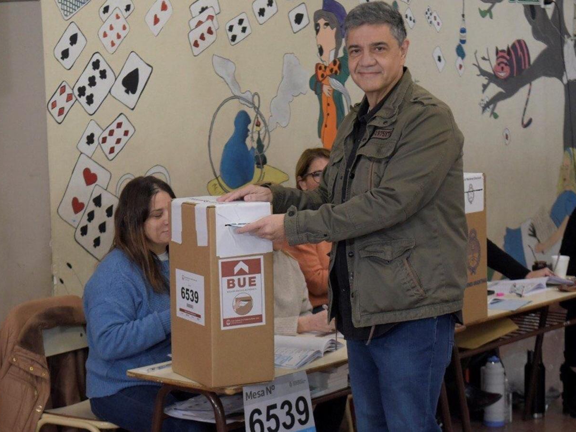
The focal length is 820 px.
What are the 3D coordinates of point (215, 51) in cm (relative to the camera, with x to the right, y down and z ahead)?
(-32, -72, 362)

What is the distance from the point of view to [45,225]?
10.9ft

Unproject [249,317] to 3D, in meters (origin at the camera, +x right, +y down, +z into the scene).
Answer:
(-0.10, 0.26, 2.09)

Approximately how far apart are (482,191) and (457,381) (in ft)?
2.34

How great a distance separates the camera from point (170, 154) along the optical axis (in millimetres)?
3500

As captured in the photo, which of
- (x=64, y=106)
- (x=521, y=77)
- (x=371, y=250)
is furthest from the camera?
(x=521, y=77)

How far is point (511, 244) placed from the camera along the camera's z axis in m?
5.81

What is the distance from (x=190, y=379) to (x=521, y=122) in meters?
4.29

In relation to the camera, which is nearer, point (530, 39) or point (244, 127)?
point (244, 127)

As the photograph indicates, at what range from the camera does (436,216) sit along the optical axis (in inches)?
76.1

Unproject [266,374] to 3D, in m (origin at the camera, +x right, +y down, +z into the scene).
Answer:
(-0.06, 0.41, 2.15)

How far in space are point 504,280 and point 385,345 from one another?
1.85 m

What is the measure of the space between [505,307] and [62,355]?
5.48ft

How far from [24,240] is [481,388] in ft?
6.88

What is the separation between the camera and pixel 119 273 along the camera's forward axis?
2.52 metres

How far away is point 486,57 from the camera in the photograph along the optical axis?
5375mm

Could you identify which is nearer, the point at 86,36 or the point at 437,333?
the point at 437,333

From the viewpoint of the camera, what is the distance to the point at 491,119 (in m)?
5.49

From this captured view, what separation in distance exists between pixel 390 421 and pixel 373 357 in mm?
159

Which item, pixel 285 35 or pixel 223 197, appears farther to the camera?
pixel 285 35

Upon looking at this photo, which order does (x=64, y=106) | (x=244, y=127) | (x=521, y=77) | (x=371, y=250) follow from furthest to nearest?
1. (x=521, y=77)
2. (x=244, y=127)
3. (x=64, y=106)
4. (x=371, y=250)

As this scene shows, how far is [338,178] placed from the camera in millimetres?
2068

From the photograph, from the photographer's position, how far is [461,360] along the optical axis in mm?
3702
